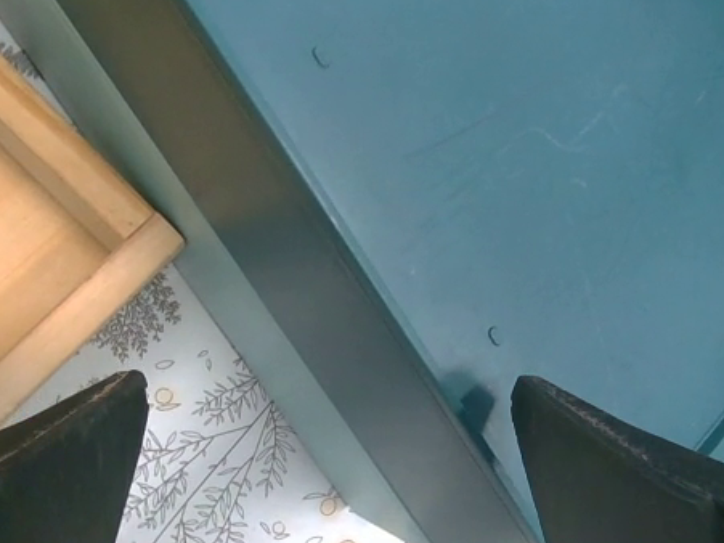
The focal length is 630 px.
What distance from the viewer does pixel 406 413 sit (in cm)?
17.1

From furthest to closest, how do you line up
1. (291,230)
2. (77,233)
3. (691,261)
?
(77,233) > (691,261) > (291,230)

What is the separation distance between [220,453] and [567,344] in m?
0.18

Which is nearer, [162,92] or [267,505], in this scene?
[162,92]

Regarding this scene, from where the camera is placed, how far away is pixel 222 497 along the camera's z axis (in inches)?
10.99

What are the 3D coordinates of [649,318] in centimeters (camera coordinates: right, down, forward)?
(8.2, 1.4, 18.2)

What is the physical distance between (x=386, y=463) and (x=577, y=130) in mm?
120

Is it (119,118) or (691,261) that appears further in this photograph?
(119,118)

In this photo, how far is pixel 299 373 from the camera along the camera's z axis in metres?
0.23

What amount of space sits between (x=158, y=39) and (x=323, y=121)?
0.05m

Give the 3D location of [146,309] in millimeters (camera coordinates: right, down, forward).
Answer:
(-96, 17, 276)

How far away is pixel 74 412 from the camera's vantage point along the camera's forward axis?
4.30 inches

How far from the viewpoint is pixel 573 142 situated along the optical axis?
7.02 inches

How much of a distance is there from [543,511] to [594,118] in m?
0.11

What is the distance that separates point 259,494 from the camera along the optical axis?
0.29 meters

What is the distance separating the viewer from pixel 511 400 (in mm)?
158

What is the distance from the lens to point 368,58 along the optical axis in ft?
0.50

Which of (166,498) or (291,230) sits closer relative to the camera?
(291,230)

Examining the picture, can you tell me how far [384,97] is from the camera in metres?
0.15

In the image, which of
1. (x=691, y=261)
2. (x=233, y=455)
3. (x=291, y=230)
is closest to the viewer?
(x=291, y=230)

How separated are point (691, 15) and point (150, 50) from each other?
166 mm

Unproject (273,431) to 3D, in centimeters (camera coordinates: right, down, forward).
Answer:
(-4.2, 7.6, 29.3)

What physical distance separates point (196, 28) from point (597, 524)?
12.4 centimetres
